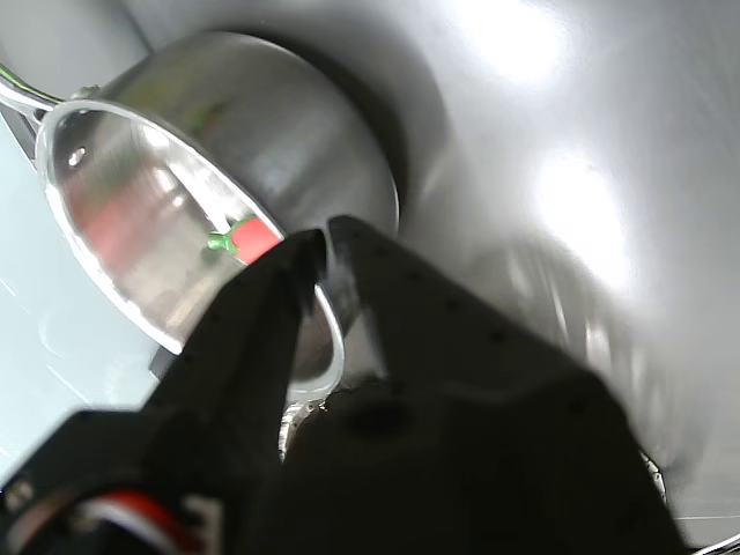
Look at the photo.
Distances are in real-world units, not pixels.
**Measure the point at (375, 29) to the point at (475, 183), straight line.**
~0.093 m

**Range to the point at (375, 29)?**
~0.204 m

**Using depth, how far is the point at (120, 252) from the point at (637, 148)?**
~0.325 m

